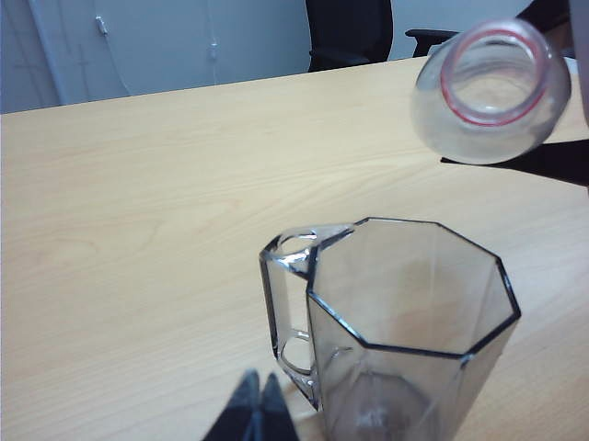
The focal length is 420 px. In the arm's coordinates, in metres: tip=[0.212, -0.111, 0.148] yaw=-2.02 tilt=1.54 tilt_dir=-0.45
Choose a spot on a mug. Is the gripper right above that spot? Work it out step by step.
Mug: at (406, 312)
Where the gripper would land: below the picture
Gap right in the picture ≈ 0.061 m
Gap up in the picture ≈ 0.102 m
Picture right, in the arm's axes = (cos(yaw), sin(yaw)) = (cos(-2.02), sin(-2.02)) = (-0.434, -0.901)
Picture up, in the arm's axes = (-sin(yaw), cos(yaw)) = (0.901, -0.434)
Move = gap right × picture right + gap up × picture up = 0.061 × (-0.434, -0.901) + 0.102 × (0.901, -0.434) = (0.065, -0.099) m
New position = tip + move = (0.212, -0.111) + (0.065, -0.099) = (0.277, -0.210) m
Length of the move = √(0.065² + (-0.099)²) = 0.118 m
Lined up (within 0.02 m)? 0.118 ≥ 0.02, so no
